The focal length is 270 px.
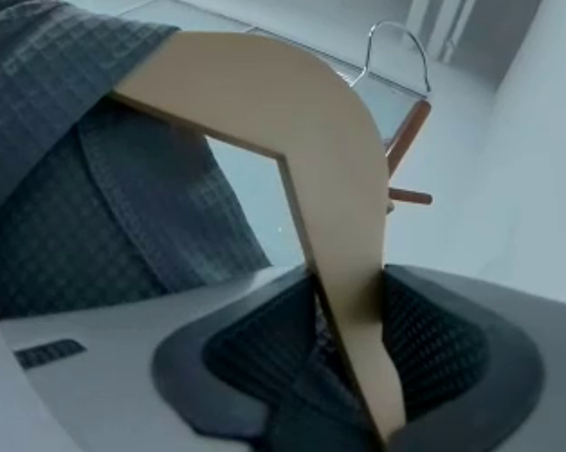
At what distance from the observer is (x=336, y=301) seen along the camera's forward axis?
4.50 inches

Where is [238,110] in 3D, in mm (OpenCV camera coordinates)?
(-17, -41, 94)

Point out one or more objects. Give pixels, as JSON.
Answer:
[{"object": "garment", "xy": [8, 128]}, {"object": "hanger", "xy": [303, 135]}]

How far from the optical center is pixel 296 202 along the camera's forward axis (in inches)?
4.04

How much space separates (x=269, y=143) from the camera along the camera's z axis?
0.318 feet

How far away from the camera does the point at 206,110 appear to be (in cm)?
9.4

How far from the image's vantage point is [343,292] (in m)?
0.113

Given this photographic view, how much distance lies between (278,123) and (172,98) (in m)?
0.041

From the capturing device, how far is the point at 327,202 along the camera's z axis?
4.06 inches

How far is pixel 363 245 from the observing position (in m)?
0.109

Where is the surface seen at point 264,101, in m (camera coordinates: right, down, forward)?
(-0.008, -0.044, 0.093)

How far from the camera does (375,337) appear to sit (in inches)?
4.77
